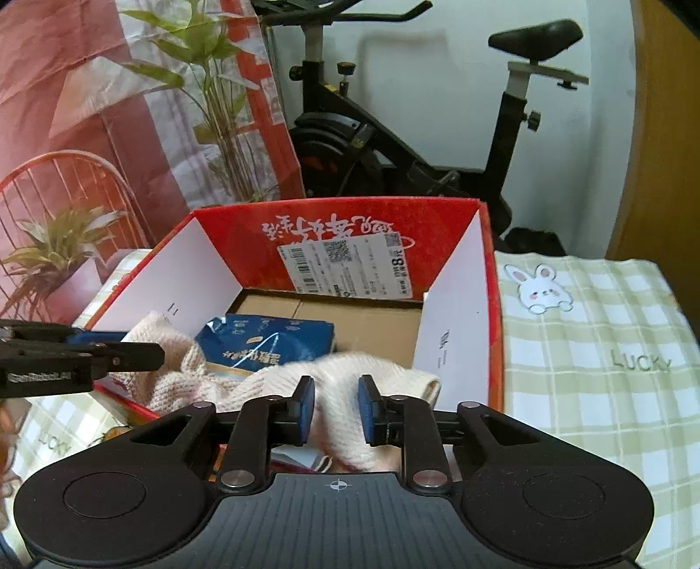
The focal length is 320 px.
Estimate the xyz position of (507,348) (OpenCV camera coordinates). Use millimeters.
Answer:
(167, 41, 285)

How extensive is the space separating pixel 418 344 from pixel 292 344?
0.11m

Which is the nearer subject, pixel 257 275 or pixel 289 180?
pixel 257 275

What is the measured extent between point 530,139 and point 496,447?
1151mm

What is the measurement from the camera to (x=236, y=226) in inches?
13.30

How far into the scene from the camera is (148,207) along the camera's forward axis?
62.5 cm

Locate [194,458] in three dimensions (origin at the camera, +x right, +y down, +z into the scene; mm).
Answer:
(-32, 35, 64)

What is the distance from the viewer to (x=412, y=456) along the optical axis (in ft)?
0.21

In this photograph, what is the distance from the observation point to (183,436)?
6.9cm

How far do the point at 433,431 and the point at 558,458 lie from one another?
3.2 centimetres

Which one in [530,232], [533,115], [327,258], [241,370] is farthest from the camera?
[530,232]

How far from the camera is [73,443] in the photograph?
0.28m

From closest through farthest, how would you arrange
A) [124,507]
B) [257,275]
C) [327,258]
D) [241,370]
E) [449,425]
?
1. [124,507]
2. [449,425]
3. [241,370]
4. [327,258]
5. [257,275]

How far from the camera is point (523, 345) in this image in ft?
0.93

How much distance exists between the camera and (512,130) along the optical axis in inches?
25.22

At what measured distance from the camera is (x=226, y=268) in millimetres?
383

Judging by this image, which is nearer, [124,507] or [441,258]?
[124,507]

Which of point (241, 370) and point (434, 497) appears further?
point (241, 370)

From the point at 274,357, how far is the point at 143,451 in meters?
0.22

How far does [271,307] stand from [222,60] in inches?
27.52

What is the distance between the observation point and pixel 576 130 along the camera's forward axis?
2.353 feet

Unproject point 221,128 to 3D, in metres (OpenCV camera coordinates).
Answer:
(-0.289, -0.451, 0.708)

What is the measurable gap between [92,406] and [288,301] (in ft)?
0.98
